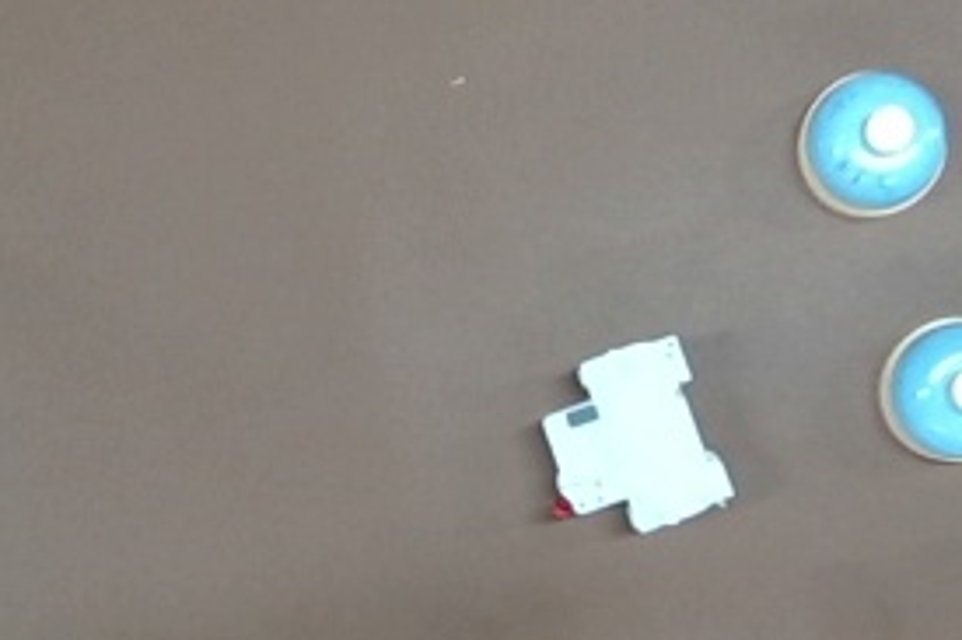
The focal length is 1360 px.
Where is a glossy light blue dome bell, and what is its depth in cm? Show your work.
Position in the image: (876, 131)
Endpoints: (799, 143), (946, 143)
Apparent size = 946 - 799 = 147 px
Physical size: about 6.3 cm
Distance from the camera = focal length * physical size / apparent size = 1360 * 6.3 / 147 = 58.3 cm
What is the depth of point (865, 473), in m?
0.605
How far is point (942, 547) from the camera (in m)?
0.603
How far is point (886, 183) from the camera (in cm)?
58.1
